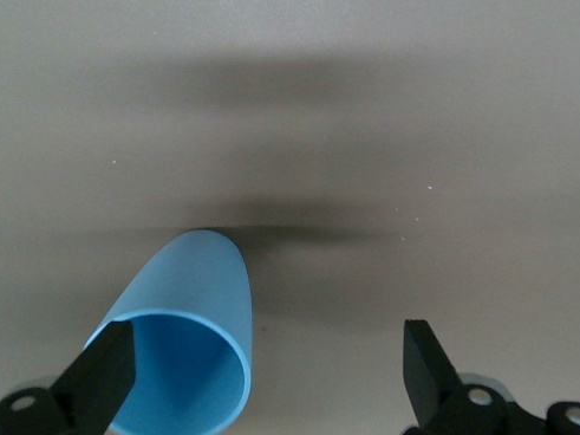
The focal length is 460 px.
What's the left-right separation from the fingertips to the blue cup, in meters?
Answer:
Left: 0.043 meters
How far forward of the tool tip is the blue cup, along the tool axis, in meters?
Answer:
About 0.052 meters
